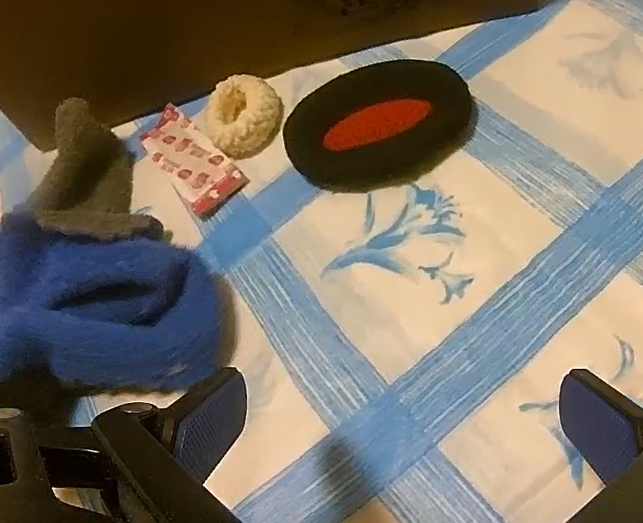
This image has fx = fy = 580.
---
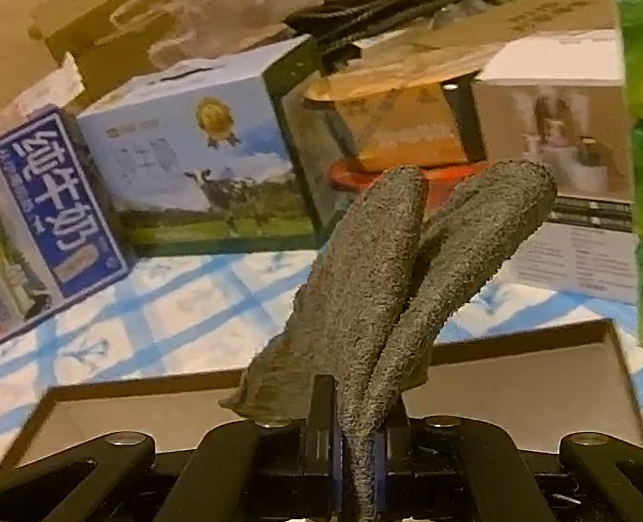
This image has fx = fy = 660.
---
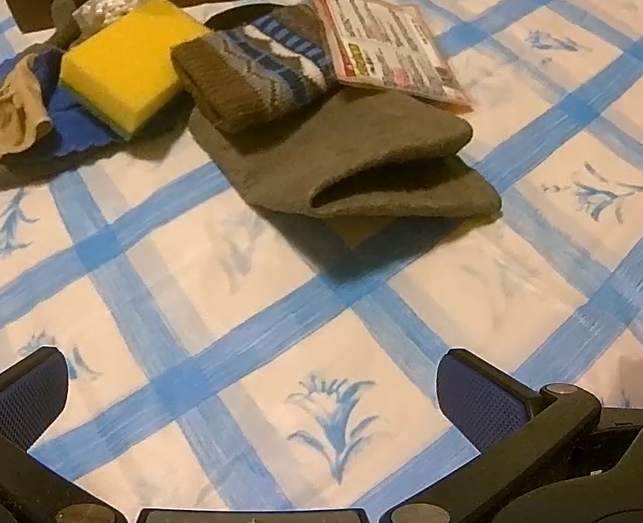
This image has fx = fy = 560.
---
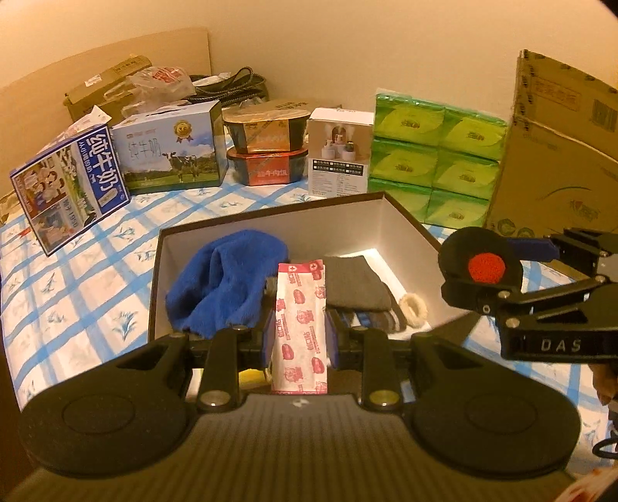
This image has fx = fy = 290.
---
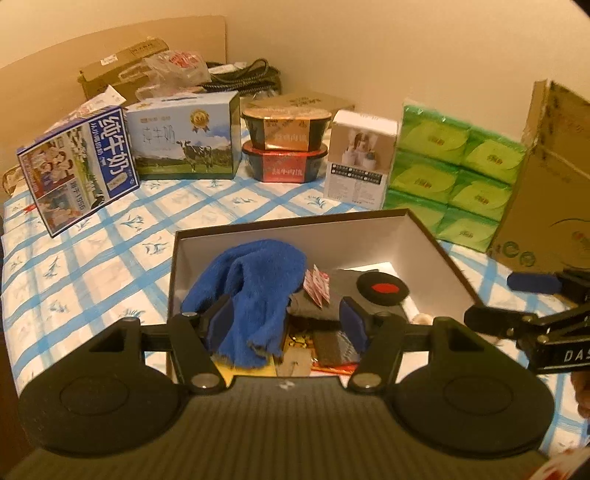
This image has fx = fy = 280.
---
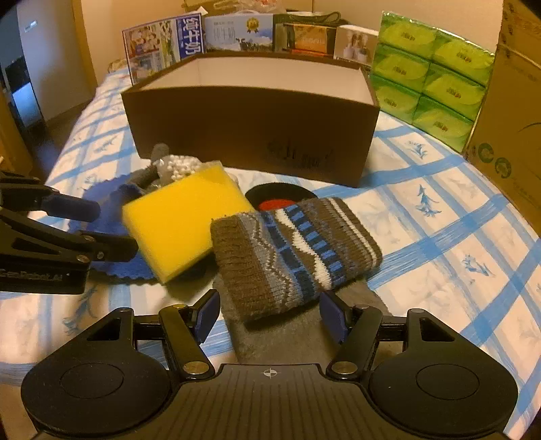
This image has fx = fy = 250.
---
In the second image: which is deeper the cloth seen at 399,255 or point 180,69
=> Point 180,69
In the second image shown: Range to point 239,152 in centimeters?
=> 69.3 centimeters
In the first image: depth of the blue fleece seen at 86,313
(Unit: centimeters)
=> 24.4 centimeters
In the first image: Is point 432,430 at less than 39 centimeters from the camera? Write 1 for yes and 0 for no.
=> 1
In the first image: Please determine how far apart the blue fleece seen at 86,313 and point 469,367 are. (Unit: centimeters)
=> 16.0 centimeters
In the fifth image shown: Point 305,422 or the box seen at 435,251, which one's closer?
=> Point 305,422
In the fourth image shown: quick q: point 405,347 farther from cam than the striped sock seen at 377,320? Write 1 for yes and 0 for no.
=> 0
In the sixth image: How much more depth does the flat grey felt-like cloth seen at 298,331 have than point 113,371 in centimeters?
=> 13.6 centimeters
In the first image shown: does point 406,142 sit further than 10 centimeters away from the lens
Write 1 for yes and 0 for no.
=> 1
